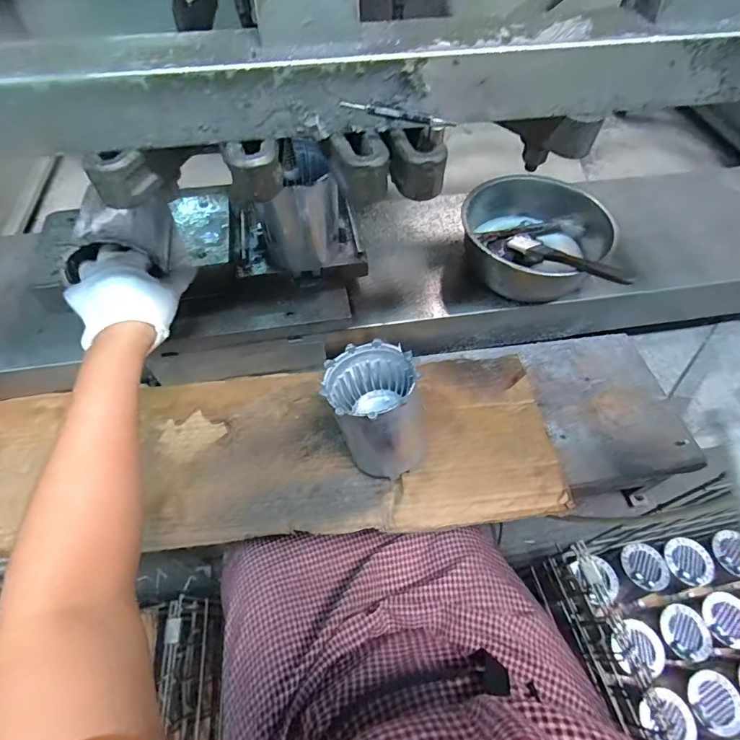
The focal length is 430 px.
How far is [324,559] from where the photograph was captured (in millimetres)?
624

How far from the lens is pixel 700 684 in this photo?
0.72 metres

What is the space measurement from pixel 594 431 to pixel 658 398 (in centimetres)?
10.9

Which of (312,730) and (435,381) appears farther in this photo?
(435,381)

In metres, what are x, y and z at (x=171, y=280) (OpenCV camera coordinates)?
(-0.206, -0.093, 0.447)

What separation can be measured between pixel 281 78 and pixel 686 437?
1.850ft

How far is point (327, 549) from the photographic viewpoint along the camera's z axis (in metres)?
0.63

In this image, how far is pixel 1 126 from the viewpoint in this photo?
0.780 ft

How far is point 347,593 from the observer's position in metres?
0.58

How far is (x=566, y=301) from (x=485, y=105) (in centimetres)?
38.5

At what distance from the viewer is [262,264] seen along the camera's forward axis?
0.51 meters

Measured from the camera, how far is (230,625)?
569mm

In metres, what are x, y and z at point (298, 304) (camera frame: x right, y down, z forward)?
(-0.084, -0.077, 0.506)

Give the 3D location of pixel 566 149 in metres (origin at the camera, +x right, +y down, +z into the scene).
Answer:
(0.135, -0.151, 0.296)

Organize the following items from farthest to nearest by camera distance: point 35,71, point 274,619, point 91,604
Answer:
point 274,619
point 91,604
point 35,71

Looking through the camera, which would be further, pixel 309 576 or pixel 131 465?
pixel 309 576

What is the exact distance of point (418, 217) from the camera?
2.189 ft

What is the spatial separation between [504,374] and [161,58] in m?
0.47

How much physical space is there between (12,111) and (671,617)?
1.07 metres

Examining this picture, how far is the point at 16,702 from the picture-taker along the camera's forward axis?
216 mm

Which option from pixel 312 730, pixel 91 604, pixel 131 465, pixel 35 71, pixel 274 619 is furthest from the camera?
pixel 274 619

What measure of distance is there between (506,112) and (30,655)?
41.7 cm

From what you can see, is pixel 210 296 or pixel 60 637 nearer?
pixel 60 637
